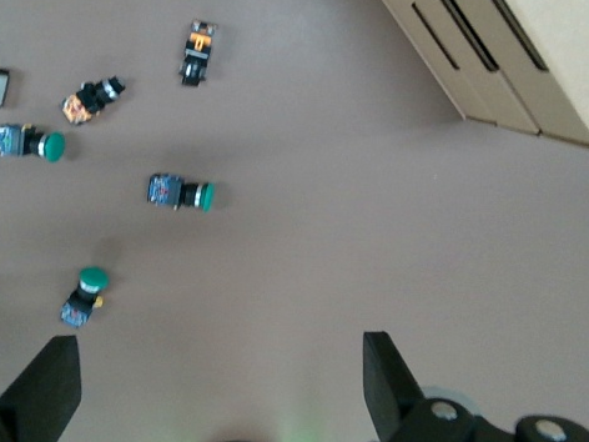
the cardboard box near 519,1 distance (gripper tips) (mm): 323
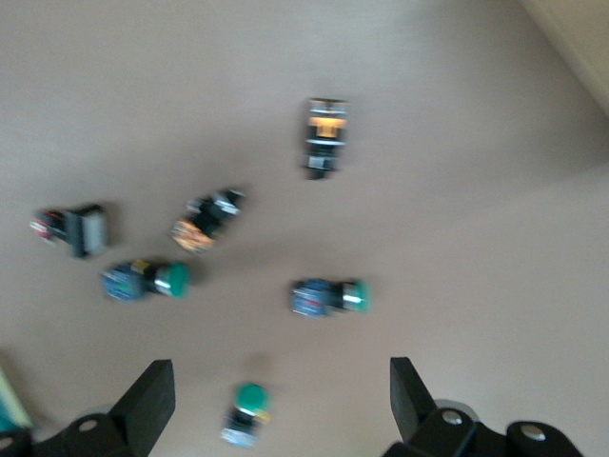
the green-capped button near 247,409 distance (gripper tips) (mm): 323
